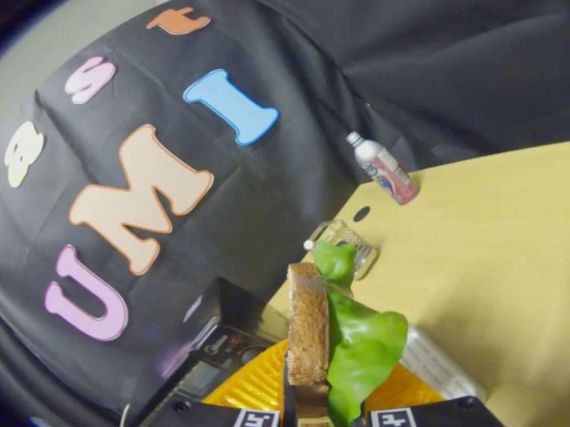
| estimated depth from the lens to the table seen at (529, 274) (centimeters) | 19 |
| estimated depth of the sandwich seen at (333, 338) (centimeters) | 9 |
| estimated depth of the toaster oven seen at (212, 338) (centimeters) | 21 |
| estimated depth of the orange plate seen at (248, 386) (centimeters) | 8 |
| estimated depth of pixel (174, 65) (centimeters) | 67 |
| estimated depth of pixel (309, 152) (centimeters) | 79 |
